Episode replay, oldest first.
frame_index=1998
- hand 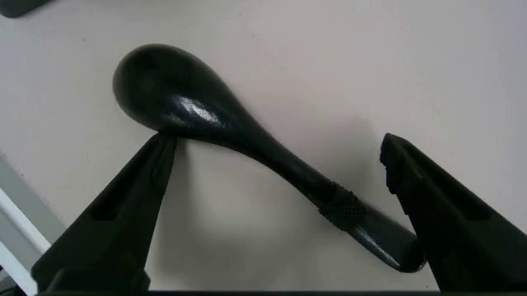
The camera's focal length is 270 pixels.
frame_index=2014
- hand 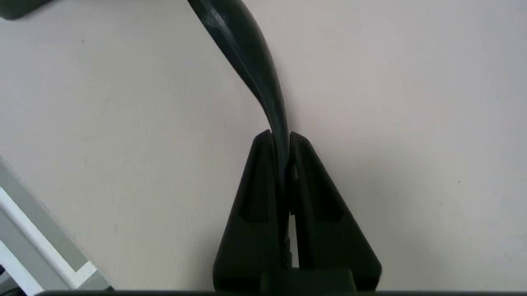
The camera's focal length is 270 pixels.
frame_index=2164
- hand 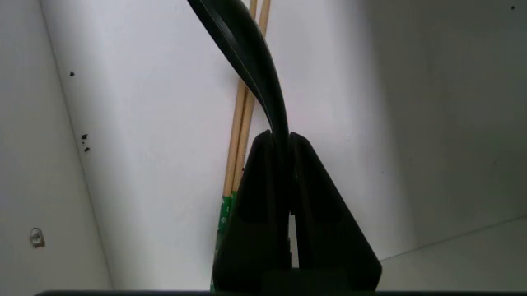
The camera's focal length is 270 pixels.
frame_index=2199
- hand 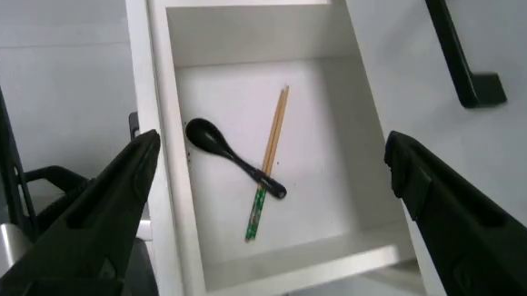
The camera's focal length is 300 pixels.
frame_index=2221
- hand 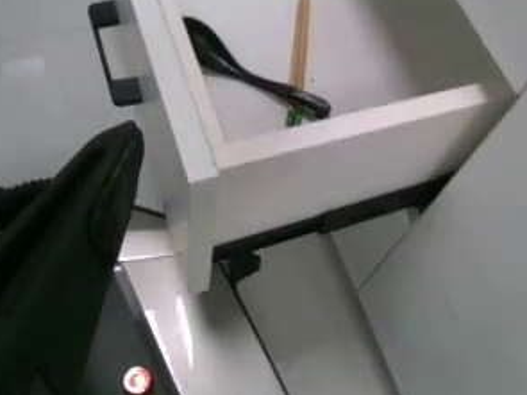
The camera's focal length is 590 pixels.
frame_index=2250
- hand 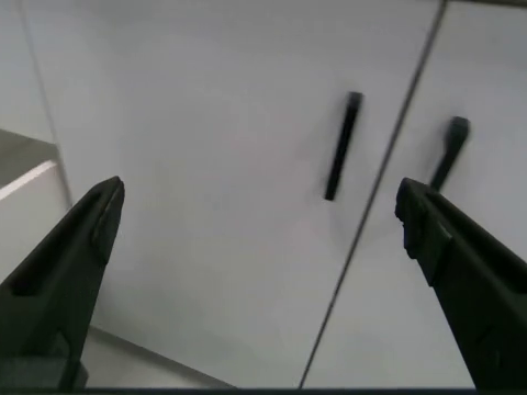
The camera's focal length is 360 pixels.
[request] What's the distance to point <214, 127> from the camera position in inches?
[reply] about 14.3 inches
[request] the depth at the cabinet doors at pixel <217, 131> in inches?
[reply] about 14.4 inches
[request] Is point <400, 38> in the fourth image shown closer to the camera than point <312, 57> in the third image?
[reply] no
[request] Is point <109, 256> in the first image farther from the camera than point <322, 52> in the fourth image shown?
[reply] no
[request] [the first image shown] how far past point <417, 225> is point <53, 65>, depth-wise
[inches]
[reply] about 1.3 inches
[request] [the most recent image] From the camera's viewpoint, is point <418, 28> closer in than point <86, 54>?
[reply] yes
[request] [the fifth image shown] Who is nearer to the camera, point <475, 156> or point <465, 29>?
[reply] point <475, 156>
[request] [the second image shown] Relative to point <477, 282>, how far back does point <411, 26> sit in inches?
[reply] about 0.9 inches
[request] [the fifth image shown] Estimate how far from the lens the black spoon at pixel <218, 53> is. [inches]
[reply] about 22.5 inches
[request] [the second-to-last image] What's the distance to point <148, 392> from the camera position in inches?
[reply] about 22.4 inches
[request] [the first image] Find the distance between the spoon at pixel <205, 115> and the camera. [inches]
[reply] about 4.2 inches
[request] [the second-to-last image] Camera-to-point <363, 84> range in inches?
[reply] about 22.8 inches
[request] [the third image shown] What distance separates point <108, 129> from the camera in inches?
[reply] about 7.8 inches
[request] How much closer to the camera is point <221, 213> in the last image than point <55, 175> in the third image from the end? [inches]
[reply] 3.5 inches
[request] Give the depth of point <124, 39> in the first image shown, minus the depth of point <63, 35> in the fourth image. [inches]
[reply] -26.2 inches
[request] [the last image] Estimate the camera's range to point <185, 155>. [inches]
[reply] about 15.5 inches
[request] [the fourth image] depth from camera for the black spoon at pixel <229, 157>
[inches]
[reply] about 16.8 inches
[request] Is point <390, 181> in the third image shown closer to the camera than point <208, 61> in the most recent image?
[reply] yes
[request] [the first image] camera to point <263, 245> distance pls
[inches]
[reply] about 4.7 inches
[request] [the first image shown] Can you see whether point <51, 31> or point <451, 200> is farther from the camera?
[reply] point <51, 31>
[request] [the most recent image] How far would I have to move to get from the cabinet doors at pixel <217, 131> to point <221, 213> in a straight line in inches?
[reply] about 4.3 inches
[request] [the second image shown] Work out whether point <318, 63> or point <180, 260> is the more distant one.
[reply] point <318, 63>
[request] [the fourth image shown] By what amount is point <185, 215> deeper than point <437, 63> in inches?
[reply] about 1.8 inches
